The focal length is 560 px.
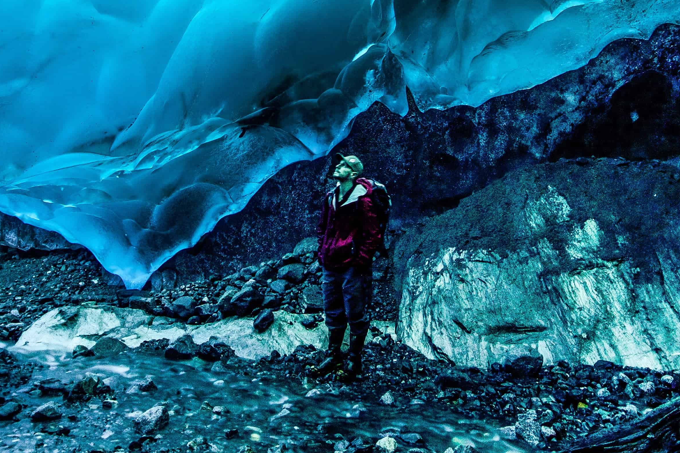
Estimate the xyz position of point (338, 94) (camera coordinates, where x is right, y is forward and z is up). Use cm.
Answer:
(-3, 454, 114)

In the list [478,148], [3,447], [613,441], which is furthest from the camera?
[478,148]

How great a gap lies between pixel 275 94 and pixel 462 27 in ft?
5.07

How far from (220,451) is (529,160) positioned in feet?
10.00

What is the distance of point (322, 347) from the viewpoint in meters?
4.36

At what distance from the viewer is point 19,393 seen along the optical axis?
3598mm

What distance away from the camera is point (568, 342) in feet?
12.8

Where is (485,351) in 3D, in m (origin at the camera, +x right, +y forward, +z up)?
(0.94, 4.03, -0.77)

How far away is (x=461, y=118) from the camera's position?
460 centimetres

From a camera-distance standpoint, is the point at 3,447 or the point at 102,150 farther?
the point at 102,150

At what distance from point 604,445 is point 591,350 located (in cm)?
168

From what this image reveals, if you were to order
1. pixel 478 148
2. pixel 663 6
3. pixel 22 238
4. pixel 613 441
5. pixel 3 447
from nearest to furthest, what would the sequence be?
pixel 613 441 < pixel 3 447 < pixel 663 6 < pixel 478 148 < pixel 22 238

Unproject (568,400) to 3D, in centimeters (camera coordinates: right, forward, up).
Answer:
(127, 353, -93)

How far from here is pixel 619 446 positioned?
7.41 feet

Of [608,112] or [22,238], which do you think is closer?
[608,112]

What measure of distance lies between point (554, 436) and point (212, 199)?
3.34 metres

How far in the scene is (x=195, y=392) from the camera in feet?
12.0

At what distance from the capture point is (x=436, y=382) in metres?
3.81

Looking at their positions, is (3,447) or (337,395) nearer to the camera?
(3,447)

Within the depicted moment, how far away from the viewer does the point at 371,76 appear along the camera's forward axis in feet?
14.5

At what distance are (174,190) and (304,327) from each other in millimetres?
1795

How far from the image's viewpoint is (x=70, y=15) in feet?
12.0

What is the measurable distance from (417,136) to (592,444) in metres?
2.92
